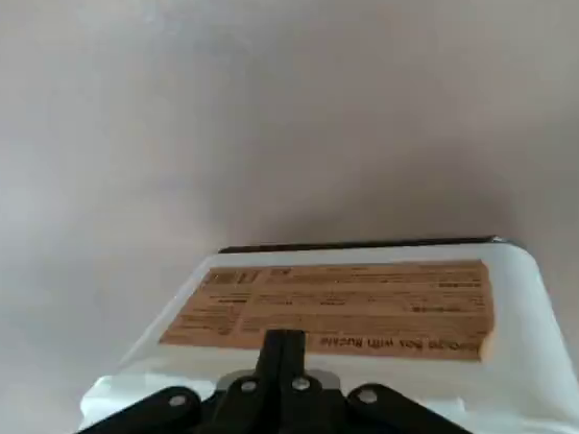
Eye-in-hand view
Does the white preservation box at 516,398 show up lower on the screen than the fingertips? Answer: Yes.
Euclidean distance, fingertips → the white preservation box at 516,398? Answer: Around 3.1 in, I'd say.
